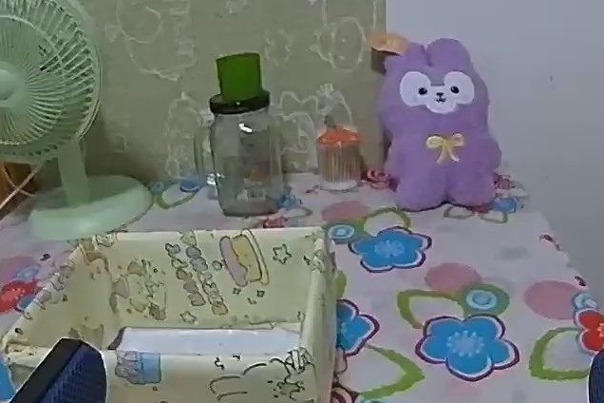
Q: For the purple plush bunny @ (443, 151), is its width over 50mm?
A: Yes.
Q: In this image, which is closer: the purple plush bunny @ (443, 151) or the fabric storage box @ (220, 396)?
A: The fabric storage box.
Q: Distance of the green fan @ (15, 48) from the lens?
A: 533mm.
